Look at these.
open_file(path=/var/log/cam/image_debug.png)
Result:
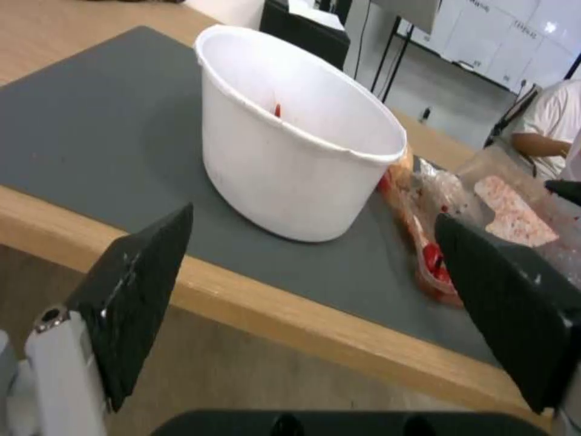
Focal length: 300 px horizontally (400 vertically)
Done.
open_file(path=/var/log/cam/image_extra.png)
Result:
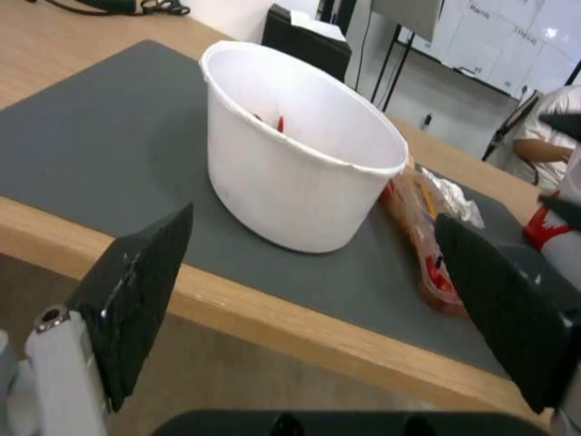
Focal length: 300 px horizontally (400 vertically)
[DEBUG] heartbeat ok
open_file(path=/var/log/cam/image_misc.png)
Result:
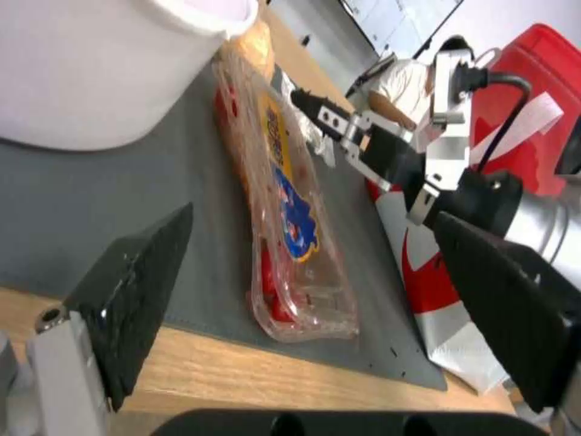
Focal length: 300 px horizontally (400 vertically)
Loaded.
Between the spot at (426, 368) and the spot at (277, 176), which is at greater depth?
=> spot at (426, 368)
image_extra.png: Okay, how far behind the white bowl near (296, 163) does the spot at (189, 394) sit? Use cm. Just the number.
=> 69.6
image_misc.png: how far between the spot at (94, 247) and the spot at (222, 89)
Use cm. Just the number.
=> 14.5
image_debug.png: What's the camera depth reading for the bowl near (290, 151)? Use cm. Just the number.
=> 23.9
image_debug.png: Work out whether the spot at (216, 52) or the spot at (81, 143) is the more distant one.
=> spot at (216, 52)
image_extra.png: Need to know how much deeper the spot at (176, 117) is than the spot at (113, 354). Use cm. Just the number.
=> 31.8
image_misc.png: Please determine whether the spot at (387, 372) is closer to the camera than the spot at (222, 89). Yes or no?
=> no
